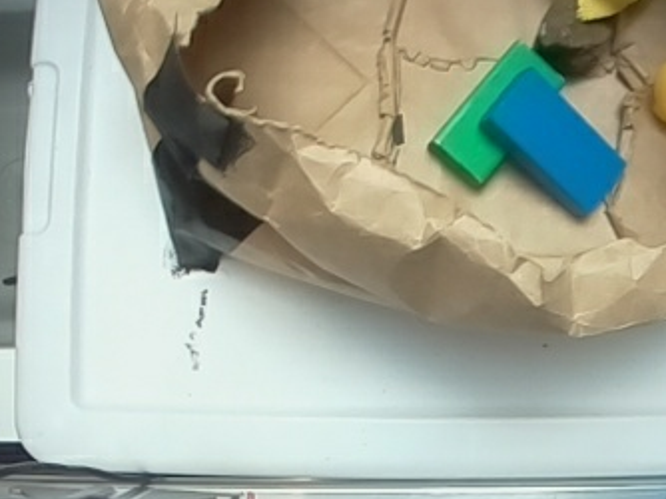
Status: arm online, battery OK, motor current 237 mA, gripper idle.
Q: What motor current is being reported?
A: 237 mA
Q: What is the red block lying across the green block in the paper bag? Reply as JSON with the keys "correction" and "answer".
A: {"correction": "The block lying across the green one is not red.", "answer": "It is a blue rectangular block."}
Q: What's the camera's distance to the white desk at column 435, row 384, in mm?
A: The image puts the white desk at column 435, row 384 at a depth of 284 mm.
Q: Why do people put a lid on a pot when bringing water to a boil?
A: A lid traps heat and steam, so the water boils faster.
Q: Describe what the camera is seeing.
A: A crumpled brown paper container with dark tape on its side sits on a white surface with a raised edge. Inside it are two overlapping blocks, along with a brownish lump and some yellow items partly cut off by the edge of the view. A few small black marks are visible on the white surface.
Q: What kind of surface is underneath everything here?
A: A smooth white surface
